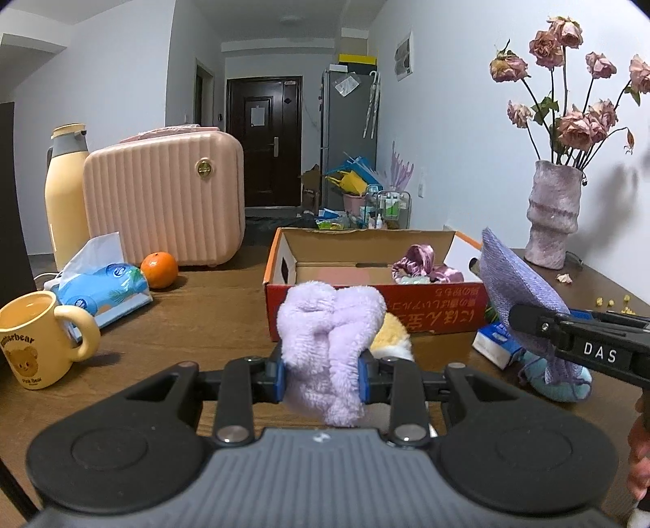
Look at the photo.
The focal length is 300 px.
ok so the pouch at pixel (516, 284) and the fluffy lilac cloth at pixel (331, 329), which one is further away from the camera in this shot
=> The pouch
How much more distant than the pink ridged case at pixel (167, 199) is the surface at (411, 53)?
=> 125.6 cm
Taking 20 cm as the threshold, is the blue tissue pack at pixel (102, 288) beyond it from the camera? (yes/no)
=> Yes
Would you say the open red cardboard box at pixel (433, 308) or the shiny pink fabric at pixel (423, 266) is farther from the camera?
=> The shiny pink fabric
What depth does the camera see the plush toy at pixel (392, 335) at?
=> 25.1 cm
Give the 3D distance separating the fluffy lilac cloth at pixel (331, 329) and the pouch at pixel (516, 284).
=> 14.0 cm
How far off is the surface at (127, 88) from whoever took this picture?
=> 197.3 cm
